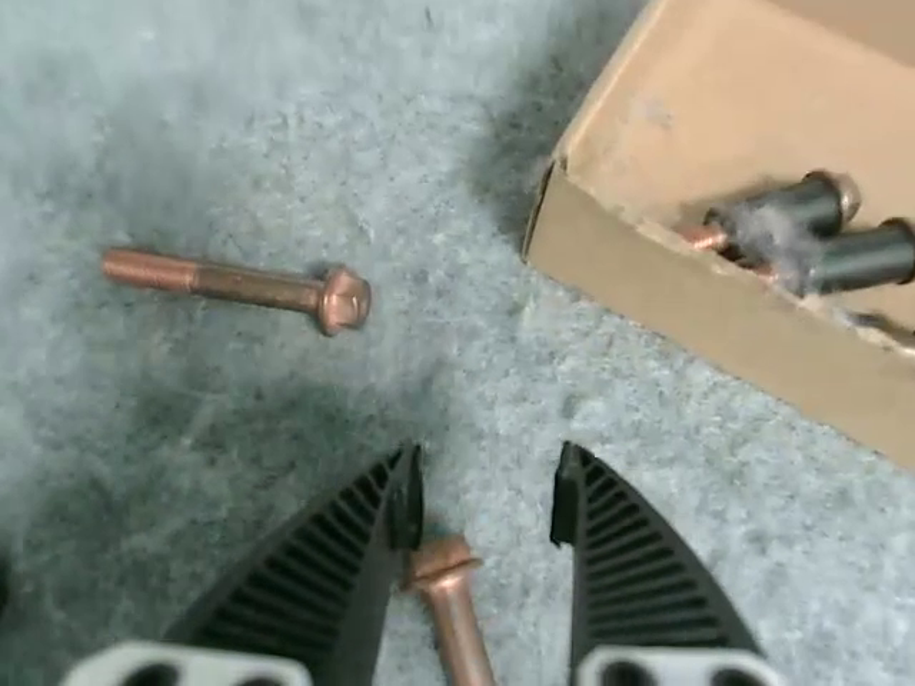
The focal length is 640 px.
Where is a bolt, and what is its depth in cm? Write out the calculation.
Position in the image: (236, 283)
Edge pixels: (124, 283), (371, 302)
Size in pixels = √((371 - 124)² + (302 - 283)²) = 248 px
Physical size ≈ 6.8 cm
Depth = focal length · physical size / size in pixels = 640 · 6.8 / 248 = 17.5 cm
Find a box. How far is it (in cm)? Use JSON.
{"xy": [672, 286], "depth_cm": 16.3}
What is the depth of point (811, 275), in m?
0.184
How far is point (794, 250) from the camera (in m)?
0.182
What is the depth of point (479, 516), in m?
0.164
